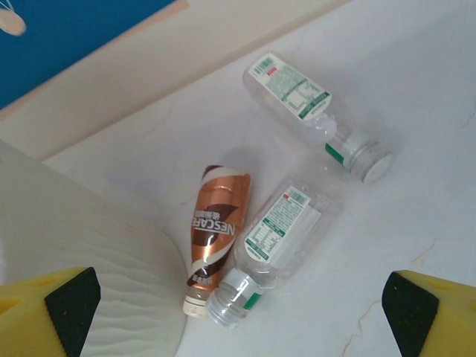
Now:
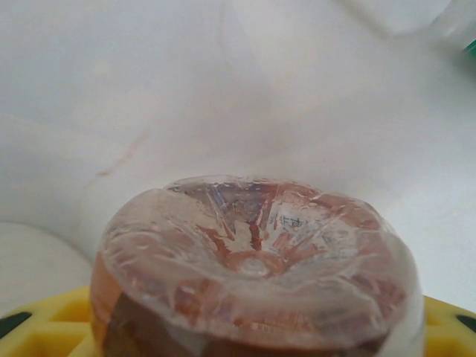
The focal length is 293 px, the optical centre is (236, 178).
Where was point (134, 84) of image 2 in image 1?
[202, 165]
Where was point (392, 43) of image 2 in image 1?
[311, 149]
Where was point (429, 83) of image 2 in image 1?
[324, 165]
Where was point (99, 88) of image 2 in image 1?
[186, 166]
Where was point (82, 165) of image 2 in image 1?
[173, 200]
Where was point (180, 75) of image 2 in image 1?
[223, 161]
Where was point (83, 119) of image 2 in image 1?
[177, 179]
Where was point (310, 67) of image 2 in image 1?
[277, 159]
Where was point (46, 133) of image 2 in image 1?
[159, 186]
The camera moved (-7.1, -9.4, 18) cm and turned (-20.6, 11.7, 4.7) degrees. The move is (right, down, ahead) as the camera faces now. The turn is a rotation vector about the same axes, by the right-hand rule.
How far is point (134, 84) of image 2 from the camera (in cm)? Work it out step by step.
In image 1: (202, 165)
Lens distortion: small
Without the rotation = (202, 165) rotated by (20.6, -11.7, -4.7) degrees = (127, 55)
Parallax in y = 55 - 84 = -29 px
Pixels from centre = 55 - 178 = -123 px
Depth = (focal length * move down - pixels from centre * move ahead) / parallax = (293 * (-9.4) - (-123) * 18) / (-29) = (-2754.2 - (-2214)) / (-29) = -540.2 / (-29) = 18.6 cm
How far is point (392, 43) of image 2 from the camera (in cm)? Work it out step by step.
In image 1: (311, 149)
Lens distortion: small
Without the rotation = (311, 149) rotated by (20.6, -11.7, -4.7) degrees = (246, 32)
Parallax in x = 246 - 392 = -146 px
Pixels from centre = 246 - 236 = 10 px
Depth = (focal length * move right - pixels from centre * move ahead) / parallax = (293 * (-7.1) - 10 * 18) / (-146) = (-2080.3 - 180) / (-146) = -2260.3 / (-146) = 15.5 cm
